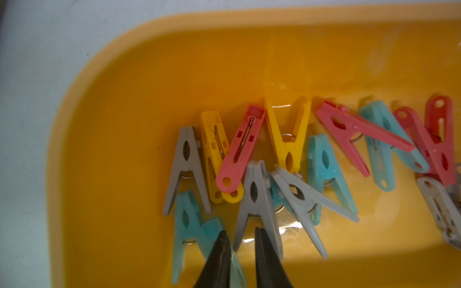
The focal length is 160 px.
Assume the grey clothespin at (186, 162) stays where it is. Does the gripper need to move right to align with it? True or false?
false
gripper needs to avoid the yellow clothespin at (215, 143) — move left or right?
right
